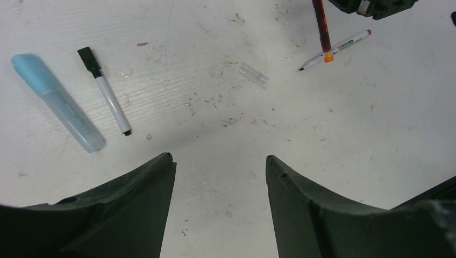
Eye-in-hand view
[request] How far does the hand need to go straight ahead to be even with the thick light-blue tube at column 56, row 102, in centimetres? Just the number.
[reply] 9.0
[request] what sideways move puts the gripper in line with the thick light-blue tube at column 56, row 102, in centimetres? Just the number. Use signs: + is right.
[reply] -17.1
